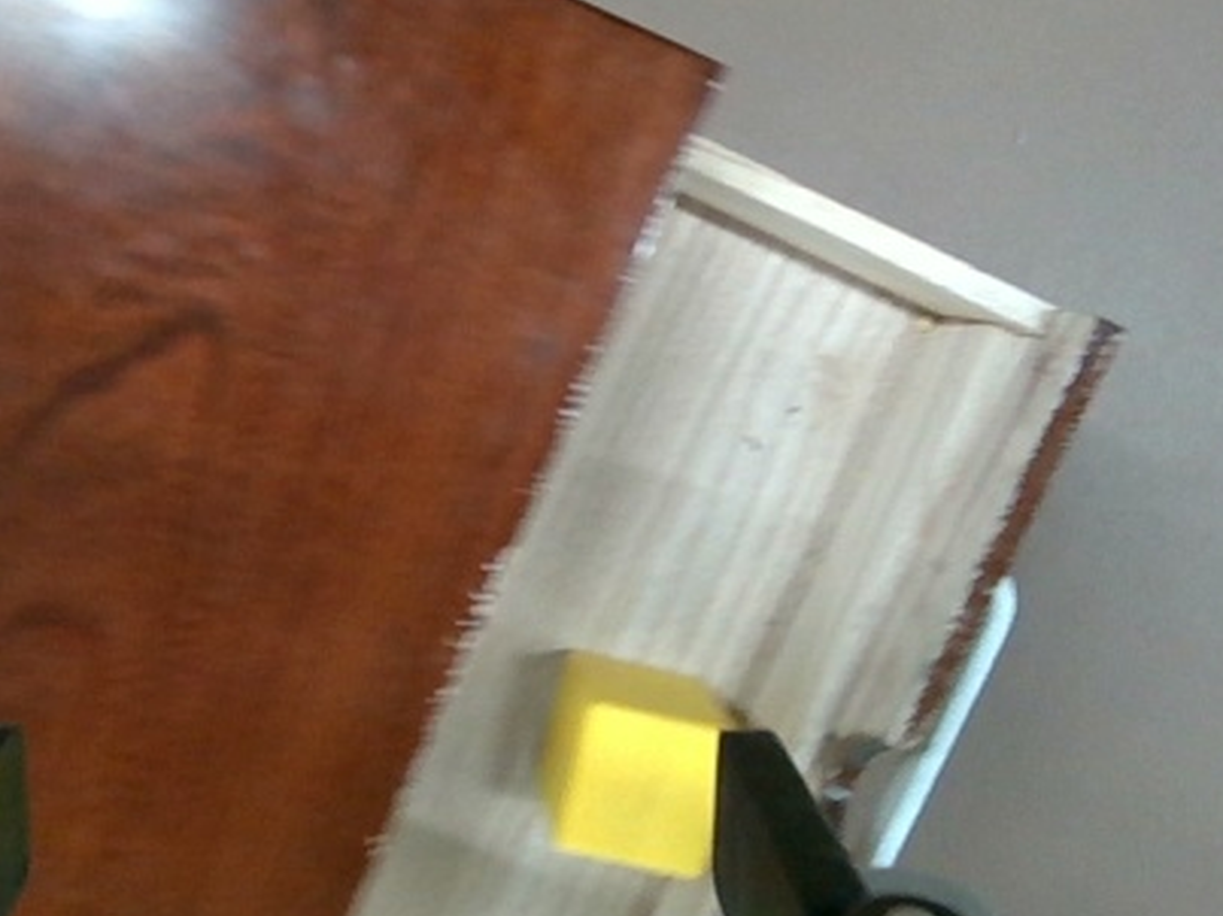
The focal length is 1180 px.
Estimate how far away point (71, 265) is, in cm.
31.0
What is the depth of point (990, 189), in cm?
51.7
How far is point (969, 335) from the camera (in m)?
0.371
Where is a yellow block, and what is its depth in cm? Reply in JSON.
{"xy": [632, 735], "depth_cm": 35.5}
